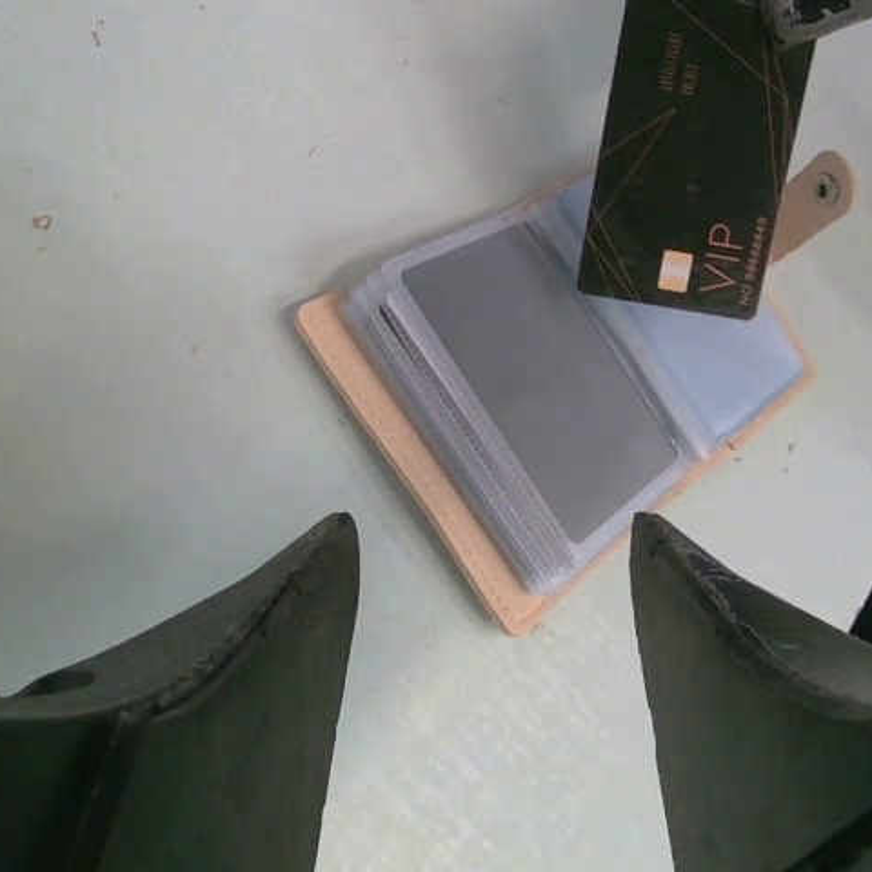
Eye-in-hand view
Is the black credit card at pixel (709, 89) located more than 0.037 m to one side of the gripper's pointing line? Format: JSON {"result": true}
Please say whether the black credit card appears left or right of the card holder at pixel (547, 400) in the photo. Format: JSON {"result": "right"}
with the black credit card as reference, is the card holder at pixel (547, 400) up or down in the image
Format: JSON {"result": "down"}
